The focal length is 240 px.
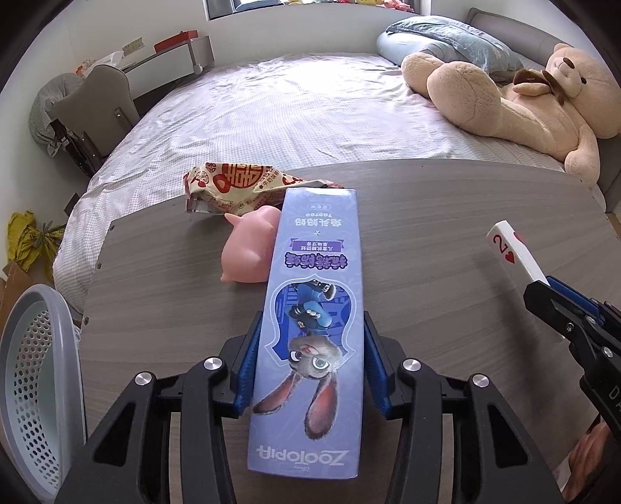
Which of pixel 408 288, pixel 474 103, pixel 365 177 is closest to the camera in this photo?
pixel 408 288

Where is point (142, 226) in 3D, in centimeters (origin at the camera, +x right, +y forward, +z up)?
(-15.9, 18.1, 3.6)

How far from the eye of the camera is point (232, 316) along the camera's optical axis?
13.3cm

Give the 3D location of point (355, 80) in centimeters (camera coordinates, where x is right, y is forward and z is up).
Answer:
(15.2, 63.7, 64.0)

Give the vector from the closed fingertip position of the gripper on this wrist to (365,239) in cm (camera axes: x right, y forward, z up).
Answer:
(3.6, 2.5, 5.1)

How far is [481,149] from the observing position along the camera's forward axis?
15.41 inches

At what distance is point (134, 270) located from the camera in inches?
6.14

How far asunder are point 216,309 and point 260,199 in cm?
7.9

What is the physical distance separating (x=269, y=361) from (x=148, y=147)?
67.6cm

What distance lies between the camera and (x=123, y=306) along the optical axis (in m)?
0.14

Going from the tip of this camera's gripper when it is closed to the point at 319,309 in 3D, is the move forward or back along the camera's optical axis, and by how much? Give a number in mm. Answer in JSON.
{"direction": "back", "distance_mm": 31}

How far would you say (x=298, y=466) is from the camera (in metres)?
0.06

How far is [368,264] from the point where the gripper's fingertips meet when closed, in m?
0.05

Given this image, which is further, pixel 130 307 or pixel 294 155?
pixel 294 155

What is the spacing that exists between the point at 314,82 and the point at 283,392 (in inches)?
33.29

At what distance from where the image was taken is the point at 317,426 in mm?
73

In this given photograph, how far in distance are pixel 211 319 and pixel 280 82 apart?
0.83m

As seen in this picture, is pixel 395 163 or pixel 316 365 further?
pixel 395 163

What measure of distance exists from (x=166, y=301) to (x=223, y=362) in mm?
94

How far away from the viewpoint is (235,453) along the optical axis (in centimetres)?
9.1

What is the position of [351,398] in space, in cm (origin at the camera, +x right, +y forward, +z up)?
(1.5, 7.9, -5.0)

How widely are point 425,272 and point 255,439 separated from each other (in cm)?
13.1

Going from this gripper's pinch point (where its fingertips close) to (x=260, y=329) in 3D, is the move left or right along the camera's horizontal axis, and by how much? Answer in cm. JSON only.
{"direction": "left", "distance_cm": 2.2}

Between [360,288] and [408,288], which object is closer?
[360,288]

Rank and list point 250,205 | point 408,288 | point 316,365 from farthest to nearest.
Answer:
point 250,205, point 408,288, point 316,365

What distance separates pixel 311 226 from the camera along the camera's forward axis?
0.12 metres

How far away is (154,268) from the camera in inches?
6.11
